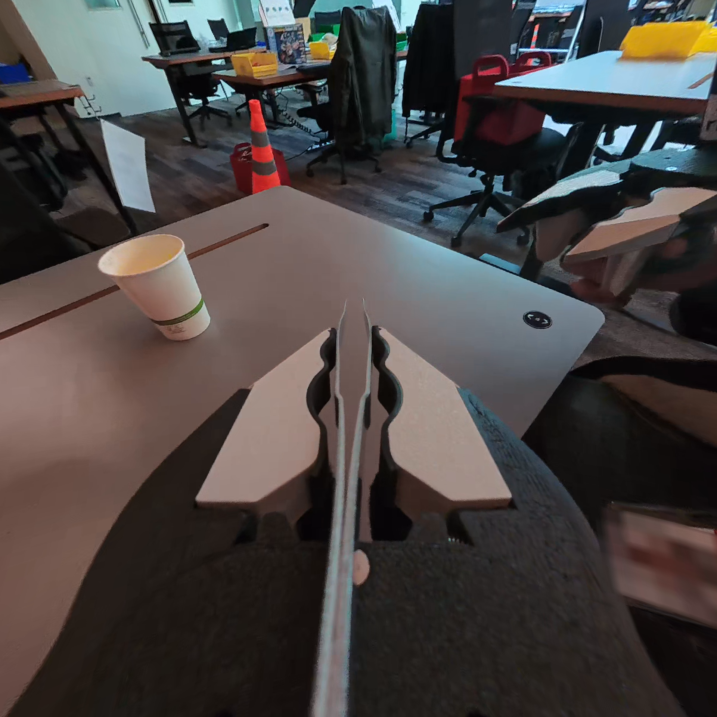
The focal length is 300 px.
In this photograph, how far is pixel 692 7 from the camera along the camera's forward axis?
3.619 meters

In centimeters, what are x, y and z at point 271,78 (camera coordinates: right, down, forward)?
(-59.6, -191.0, 205.5)

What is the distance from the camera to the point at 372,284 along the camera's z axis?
0.465 metres

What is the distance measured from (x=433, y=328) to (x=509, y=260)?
1.602 m

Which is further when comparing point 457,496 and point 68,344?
point 68,344

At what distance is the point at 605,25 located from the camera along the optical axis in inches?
76.29

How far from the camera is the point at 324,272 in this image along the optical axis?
0.493 m

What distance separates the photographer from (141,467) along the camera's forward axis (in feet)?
0.947

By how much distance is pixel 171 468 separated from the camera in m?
0.070

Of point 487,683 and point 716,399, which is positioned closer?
point 487,683

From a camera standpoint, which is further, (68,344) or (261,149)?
(261,149)

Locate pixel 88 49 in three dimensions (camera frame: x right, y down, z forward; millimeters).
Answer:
(-3948, -4521, 4396)

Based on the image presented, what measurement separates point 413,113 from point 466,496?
519.0 centimetres

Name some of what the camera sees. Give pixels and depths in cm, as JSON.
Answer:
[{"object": "grey table", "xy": [427, 264], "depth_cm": 49.5}, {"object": "black round button", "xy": [537, 320], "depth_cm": 39.5}, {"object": "orange traffic cone", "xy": [261, 151], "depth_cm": 147.7}, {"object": "white paper cup", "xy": [159, 287], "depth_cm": 33.7}]

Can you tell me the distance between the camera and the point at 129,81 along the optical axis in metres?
4.820

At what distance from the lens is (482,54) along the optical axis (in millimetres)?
1502

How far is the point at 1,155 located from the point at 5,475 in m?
2.101

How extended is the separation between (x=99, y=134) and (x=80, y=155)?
171.0 cm
